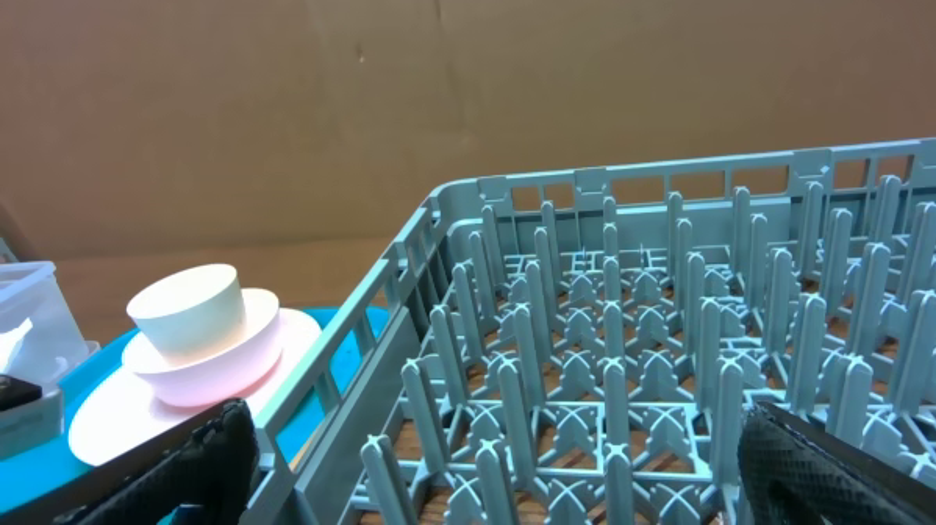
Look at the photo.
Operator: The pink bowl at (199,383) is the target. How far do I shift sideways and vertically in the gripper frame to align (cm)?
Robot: 21.7 centimeters left / 17.4 centimeters down.
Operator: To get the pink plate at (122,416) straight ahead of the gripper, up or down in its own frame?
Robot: Down.
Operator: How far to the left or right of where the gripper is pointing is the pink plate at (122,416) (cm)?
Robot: 28.2 centimeters left.
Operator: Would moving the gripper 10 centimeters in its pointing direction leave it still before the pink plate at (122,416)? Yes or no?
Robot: Yes.
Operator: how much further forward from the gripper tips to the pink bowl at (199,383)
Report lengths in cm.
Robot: 21.6 centimeters.
